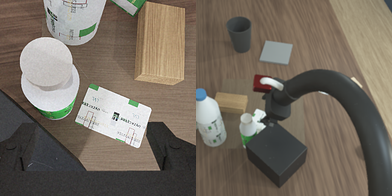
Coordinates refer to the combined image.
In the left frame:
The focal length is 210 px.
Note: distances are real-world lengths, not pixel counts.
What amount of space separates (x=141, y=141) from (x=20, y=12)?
0.744 ft

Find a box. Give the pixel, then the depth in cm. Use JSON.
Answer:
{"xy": [1, 121], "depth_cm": 15.4}

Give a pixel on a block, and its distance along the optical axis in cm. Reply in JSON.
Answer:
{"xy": [160, 44], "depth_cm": 25.9}

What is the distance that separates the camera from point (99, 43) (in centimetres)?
27.7

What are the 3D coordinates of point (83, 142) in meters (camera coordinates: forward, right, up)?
(0.250, -0.018, -0.053)

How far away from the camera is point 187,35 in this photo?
302 millimetres

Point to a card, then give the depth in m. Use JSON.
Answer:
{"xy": [114, 115], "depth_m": 0.261}

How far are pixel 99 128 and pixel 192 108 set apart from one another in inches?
5.10

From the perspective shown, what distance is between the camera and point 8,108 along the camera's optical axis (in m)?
0.157

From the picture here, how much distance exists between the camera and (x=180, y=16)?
271 mm

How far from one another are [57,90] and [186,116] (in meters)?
0.203

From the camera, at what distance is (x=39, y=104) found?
150 mm

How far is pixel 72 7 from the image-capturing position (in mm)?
192

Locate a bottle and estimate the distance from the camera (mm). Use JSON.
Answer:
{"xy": [49, 75], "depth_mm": 118}

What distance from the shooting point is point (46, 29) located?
0.269 m

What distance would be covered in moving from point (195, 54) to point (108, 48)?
0.411ft

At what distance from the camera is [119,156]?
25.4 cm

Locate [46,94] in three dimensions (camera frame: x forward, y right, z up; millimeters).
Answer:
(137, -34, 3)
